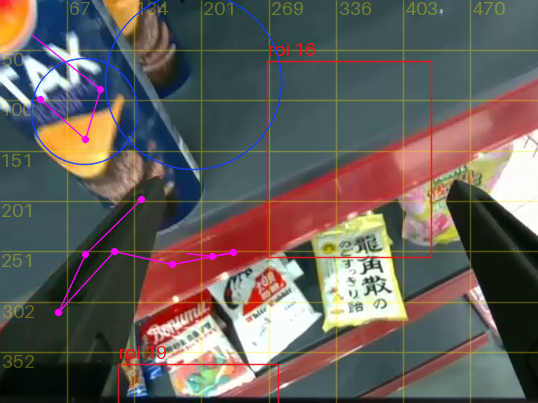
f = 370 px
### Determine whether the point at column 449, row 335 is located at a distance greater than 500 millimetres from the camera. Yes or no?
yes

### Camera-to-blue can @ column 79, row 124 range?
175 millimetres

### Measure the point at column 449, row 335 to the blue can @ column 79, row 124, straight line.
967 millimetres

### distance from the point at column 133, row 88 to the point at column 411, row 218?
505 millimetres

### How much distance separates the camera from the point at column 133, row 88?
185 millimetres

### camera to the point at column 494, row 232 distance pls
98 millimetres

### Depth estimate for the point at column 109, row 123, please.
180 millimetres

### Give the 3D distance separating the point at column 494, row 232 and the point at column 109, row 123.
166 millimetres

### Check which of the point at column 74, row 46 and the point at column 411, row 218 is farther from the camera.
the point at column 411, row 218

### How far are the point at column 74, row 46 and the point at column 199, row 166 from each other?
128 millimetres

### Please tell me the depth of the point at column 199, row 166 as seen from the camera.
273 millimetres

